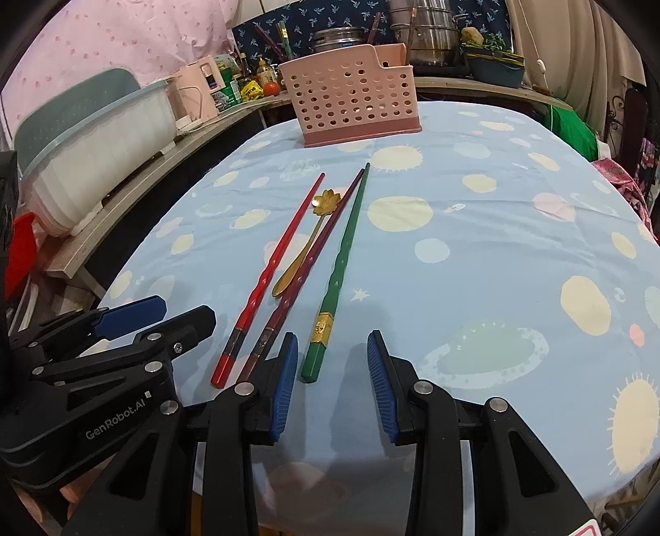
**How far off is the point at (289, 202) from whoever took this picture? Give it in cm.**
25.3 centimeters.

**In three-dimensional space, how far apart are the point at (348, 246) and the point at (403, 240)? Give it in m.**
0.040 meters.

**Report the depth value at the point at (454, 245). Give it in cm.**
16.3 centimeters.

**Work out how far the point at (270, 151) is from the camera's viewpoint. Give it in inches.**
15.7 inches.

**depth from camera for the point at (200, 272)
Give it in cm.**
21.1 centimeters.

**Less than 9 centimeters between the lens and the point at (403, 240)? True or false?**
False.

